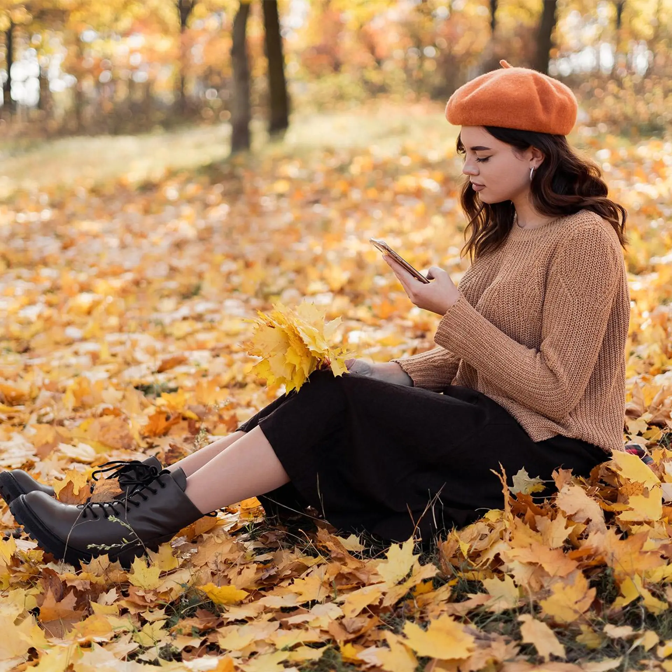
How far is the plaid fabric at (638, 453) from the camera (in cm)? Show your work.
Opposite edges: (625, 445), (652, 462)
Actual span ~ 10.5 cm
Span in pixels = sqrt((652 - 625)**2 + (462 - 445)**2) = 32 px
Focal length ~ 780 px
Depth = focal length * actual span / span in pixels = 780 * 10.5 / 32 = 255.9 cm
